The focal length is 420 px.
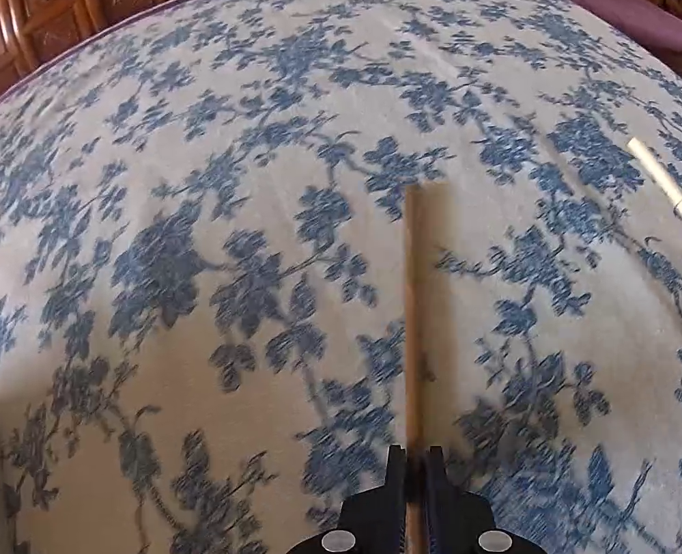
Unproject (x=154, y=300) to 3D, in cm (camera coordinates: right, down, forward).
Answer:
(-7.9, 0.7, 16.5)

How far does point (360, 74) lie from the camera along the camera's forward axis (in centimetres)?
24.8

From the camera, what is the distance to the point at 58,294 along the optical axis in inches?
7.01

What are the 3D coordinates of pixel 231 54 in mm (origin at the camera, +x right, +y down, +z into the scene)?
(-92, -178, 294)

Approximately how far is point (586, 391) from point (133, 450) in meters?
0.166

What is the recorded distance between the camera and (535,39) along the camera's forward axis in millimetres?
281

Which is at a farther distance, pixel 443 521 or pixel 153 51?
pixel 153 51

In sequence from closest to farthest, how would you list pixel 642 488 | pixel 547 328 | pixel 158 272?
pixel 642 488 → pixel 547 328 → pixel 158 272

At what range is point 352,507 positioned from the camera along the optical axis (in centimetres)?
8.4

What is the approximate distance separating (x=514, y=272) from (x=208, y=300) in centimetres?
12.1

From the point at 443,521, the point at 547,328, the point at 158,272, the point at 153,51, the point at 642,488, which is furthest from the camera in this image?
the point at 153,51

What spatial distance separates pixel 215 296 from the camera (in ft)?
0.536

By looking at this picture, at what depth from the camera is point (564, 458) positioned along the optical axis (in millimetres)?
113

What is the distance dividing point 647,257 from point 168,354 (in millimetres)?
208

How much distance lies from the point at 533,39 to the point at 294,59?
19.0 centimetres

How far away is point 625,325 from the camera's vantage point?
0.136 meters

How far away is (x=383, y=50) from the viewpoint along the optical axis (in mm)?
269

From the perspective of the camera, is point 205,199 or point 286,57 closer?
point 205,199

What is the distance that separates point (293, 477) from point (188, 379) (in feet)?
0.177

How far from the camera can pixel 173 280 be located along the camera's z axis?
17.0 centimetres

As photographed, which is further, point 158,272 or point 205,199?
point 205,199

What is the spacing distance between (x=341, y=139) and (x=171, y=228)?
0.307 feet

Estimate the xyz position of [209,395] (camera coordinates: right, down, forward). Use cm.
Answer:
(-4.8, 4.0, 14.0)
